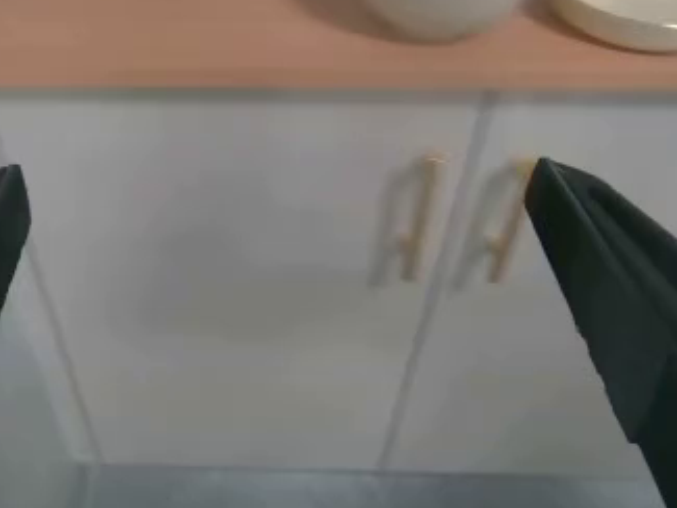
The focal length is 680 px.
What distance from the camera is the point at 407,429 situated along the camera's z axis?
0.770 metres

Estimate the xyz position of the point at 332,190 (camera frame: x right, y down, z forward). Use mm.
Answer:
(-6, -47, 503)

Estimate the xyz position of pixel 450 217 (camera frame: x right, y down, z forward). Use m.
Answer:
(0.083, -0.029, 0.534)

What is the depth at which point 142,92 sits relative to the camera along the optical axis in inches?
16.67

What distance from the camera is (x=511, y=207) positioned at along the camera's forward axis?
533mm

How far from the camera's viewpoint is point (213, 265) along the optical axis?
0.552 meters

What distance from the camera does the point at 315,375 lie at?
680mm

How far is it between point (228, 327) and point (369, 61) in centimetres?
29.0

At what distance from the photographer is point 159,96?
16.81 inches

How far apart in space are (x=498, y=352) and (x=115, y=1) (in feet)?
1.520

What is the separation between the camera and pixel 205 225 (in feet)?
1.695

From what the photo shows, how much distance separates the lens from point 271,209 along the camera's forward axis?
1.673ft

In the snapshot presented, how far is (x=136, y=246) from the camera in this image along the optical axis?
1.732ft

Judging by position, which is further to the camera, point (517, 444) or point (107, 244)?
point (517, 444)

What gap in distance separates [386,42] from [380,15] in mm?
32

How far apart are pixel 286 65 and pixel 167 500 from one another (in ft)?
2.225

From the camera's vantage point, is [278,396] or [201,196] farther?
[278,396]

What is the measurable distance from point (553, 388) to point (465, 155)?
0.334 metres

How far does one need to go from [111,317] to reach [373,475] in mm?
412

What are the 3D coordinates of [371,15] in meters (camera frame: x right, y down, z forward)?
(0.023, -0.171, 0.486)
